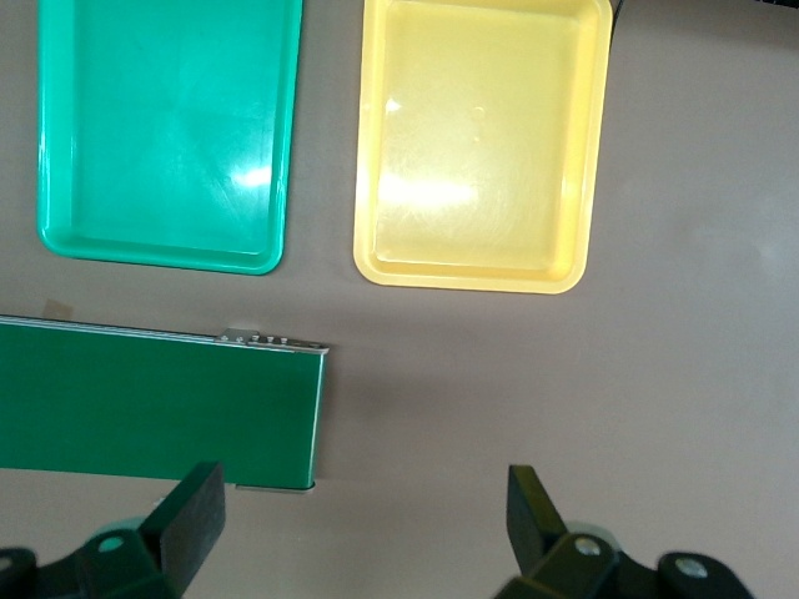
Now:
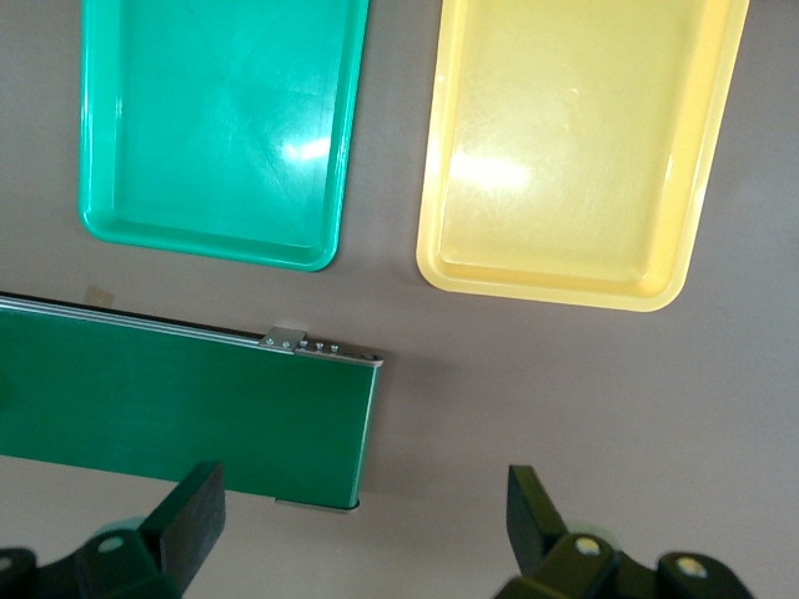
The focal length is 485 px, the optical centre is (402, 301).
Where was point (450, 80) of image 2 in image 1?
[373, 103]
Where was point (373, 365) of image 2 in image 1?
[320, 352]
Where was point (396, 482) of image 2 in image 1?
[349, 466]
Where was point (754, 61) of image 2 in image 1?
[622, 83]
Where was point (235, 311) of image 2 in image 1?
[191, 316]
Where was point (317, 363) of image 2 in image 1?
[269, 354]
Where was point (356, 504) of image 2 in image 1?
[311, 485]
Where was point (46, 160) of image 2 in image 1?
[4, 184]
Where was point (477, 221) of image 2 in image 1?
[406, 223]
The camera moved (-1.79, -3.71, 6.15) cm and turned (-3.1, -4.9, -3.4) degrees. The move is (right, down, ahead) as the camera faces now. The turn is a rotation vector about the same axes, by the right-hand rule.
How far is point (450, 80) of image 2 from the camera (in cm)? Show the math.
Match in image 1: (373, 103)
Lens distortion: small
Without the rotation = (373, 103) rotated by (3.1, 4.9, 3.4) degrees = (427, 72)
Parallax in x = 427 - 450 = -23 px
Pixels from centre = 427 - 402 = 25 px
Depth = (focal length * move right - pixels from centre * move ahead) / parallax = (485 * (-1.79) - 25 * 6.15) / (-23) = (-868.15 - 153.75) / (-23) = -1021.9 / (-23) = 44.4 cm
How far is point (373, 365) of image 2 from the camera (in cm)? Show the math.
Match in image 1: (320, 352)
Lens distortion: small
Without the rotation = (320, 352) rotated by (3.1, 4.9, 3.4) degrees = (360, 322)
Parallax in y = 322 - 365 = -43 px
Pixels from centre = 322 - 301 = 21 px
Depth = (focal length * move down - pixels from centre * move ahead) / parallax = (485 * (-3.71) - 21 * 6.15) / (-43) = (-1799.35 - 129.15) / (-43) = -1928.5 / (-43) = 44.8 cm
